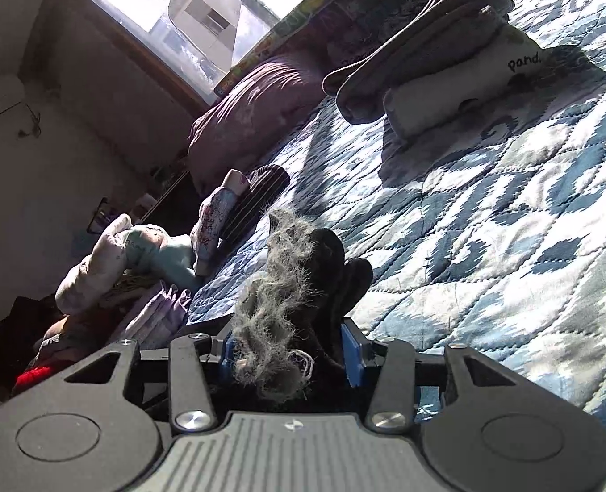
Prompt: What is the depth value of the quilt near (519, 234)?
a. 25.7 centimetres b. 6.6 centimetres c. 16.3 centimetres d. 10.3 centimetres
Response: c.

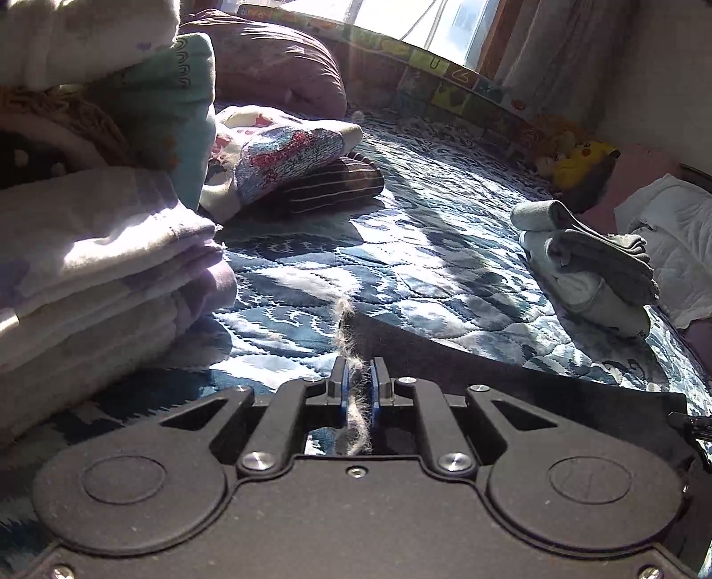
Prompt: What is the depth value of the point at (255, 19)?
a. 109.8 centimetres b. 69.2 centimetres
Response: a.

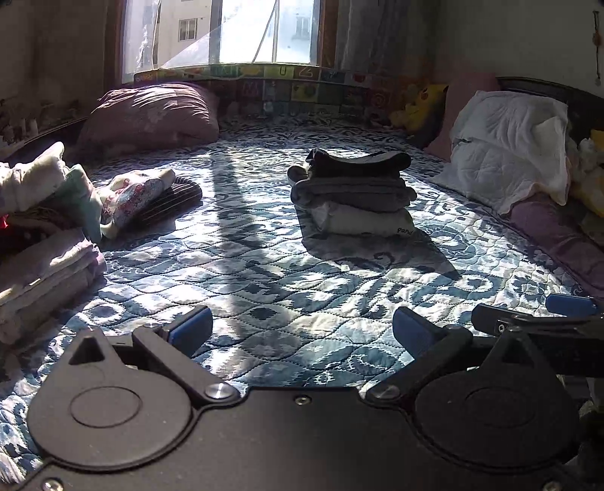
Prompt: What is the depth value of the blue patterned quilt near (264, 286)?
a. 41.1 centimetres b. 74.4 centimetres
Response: a.

